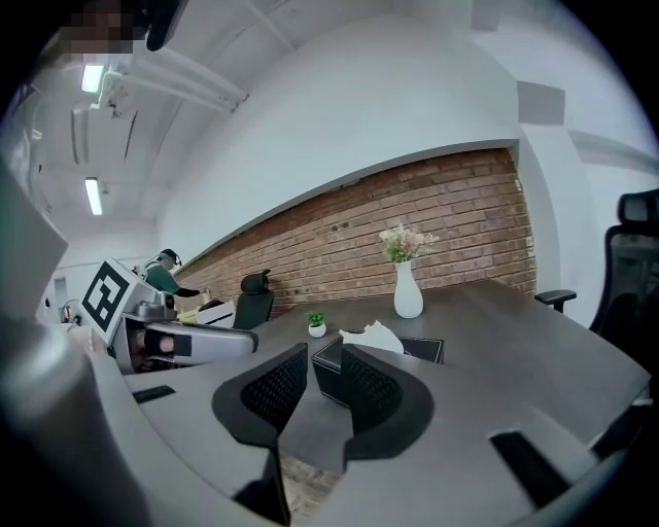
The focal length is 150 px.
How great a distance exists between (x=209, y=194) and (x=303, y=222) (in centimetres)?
115.1

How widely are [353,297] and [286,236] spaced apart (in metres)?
0.63

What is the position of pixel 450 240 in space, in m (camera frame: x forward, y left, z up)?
(0.671, -0.631, 0.137)

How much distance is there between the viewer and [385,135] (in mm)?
611

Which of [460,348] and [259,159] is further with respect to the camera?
[259,159]

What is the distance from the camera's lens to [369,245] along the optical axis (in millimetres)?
854

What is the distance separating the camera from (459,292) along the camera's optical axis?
57.0cm

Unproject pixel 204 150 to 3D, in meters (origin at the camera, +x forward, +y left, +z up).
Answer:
(1.292, 1.454, 1.379)

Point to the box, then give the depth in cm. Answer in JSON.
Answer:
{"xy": [424, 352], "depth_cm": 20.4}

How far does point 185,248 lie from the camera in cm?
167.1

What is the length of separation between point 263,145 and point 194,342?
4.288 feet

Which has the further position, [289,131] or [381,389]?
[289,131]

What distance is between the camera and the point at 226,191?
114.1 cm

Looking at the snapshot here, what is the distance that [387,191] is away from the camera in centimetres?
77.3

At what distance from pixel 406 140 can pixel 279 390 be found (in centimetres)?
93.8

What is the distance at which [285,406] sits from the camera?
0.07 m

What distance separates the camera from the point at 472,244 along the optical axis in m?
0.62

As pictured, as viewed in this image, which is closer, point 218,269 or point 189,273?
point 218,269
